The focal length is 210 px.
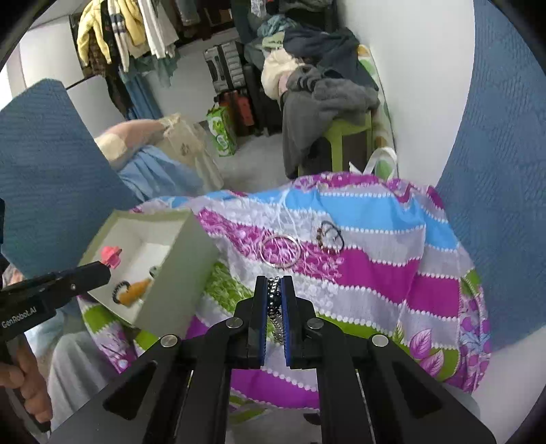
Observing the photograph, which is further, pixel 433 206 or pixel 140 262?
pixel 140 262

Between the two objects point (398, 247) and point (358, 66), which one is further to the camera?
point (358, 66)

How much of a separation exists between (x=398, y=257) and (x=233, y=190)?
1.037 metres

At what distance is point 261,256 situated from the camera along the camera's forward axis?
33.6cm

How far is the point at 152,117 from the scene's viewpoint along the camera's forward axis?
74.99 inches

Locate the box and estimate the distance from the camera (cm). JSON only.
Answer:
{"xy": [190, 269], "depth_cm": 28.0}

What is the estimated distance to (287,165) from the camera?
96.6 centimetres

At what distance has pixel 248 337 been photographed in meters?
0.072

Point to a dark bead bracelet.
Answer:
(329, 235)

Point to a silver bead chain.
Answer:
(275, 307)

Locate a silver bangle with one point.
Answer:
(280, 251)

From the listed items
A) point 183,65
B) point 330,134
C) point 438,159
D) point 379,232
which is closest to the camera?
point 379,232

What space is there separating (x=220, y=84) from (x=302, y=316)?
1696 millimetres

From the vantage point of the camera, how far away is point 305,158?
843mm

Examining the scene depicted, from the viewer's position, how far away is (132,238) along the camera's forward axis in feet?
1.341

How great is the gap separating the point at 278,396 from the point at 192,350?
0.702 feet

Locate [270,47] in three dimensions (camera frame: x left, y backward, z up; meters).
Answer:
(0.002, -0.989, 1.165)

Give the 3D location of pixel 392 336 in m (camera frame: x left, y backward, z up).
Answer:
(-0.154, -0.209, -0.138)

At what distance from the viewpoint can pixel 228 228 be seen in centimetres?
37.9

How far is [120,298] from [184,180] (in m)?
0.466

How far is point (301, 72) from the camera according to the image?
646 millimetres
